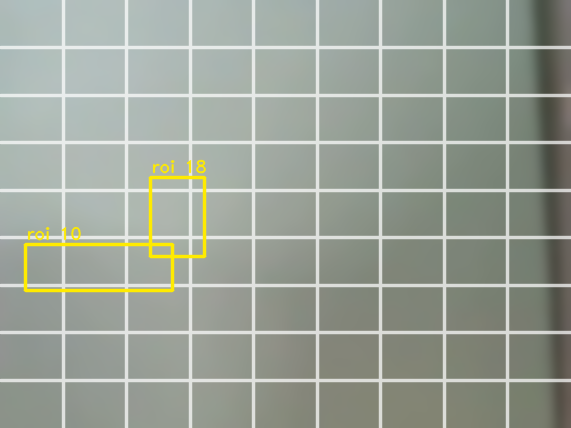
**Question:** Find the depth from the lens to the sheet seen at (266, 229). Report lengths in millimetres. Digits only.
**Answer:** 81

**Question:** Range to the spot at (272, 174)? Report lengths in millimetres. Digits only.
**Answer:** 79

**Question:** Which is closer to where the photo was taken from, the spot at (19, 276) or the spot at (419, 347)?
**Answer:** spot at (419, 347)

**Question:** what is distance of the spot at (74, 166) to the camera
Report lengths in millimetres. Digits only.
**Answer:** 105

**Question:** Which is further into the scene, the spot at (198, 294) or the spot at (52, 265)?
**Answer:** spot at (52, 265)

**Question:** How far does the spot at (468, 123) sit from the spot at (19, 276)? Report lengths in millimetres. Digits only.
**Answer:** 86

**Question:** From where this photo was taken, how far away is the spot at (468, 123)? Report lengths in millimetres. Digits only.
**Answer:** 62

